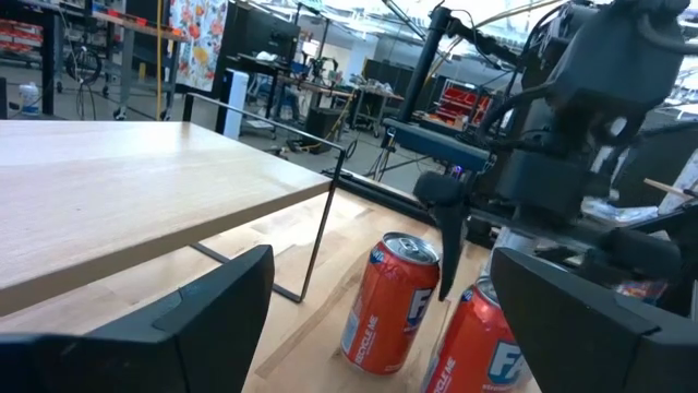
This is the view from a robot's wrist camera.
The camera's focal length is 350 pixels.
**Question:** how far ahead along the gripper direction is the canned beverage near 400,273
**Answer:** Around 15.7 cm forward.

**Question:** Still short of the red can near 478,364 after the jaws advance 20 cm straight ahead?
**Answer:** No.

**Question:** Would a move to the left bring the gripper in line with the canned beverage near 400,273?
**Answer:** No.

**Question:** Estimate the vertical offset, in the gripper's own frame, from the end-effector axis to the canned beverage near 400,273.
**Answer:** Go 10.1 cm down.

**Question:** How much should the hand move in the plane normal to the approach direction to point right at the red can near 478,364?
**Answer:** Move 8.7 cm right and 15.7 cm down.

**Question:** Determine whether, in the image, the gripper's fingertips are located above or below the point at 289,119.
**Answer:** In the image, the gripper's fingertips are below the point at 289,119.

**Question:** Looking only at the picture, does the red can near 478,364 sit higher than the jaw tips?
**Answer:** No.

